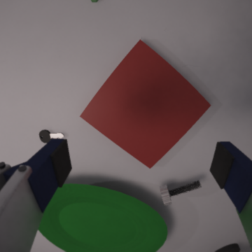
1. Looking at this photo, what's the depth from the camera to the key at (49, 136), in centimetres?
19.6
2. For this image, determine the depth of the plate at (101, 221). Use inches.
9.6
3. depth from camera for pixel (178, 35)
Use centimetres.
15.2
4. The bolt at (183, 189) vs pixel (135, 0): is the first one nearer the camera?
No.
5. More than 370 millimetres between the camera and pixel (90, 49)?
No.
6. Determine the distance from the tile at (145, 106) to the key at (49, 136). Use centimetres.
12.8
